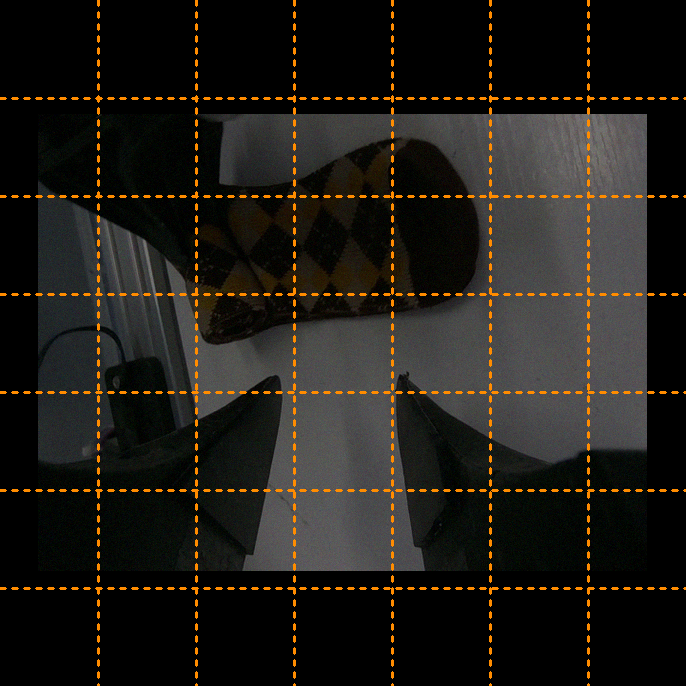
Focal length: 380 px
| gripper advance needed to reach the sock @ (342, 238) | 3 in |
